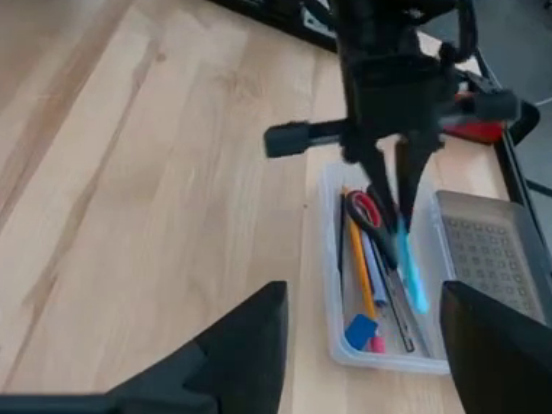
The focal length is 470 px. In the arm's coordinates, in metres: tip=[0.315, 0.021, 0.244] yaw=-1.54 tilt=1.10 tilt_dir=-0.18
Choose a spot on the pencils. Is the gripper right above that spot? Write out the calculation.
Pencils: at (361, 274)
Spot straight below the gripper: below the picture
Gap right in the picture ~ 0.136 m
Gap up in the picture ~ 0.188 m
Picture right, in the arm's axes = (cos(yaw), sin(yaw)) = (cos(-1.54), sin(-1.54)) = (0.031, -1.000)
Picture up, in the arm's axes = (-sin(yaw), cos(yaw)) = (1.000, 0.031)
Move = gap right * picture right + gap up * picture up = 0.136 * (0.031, -1.000) + 0.188 * (1.000, 0.031) = (0.192, -0.130) m
New position = tip + move = (0.315, 0.021) + (0.192, -0.130) = (0.507, -0.109) m
Length of the move = sqrt(0.192**2 + (-0.130)**2) = 0.232 m
Lined up (within 0.02 m)? 0.232 >= 0.02, so no
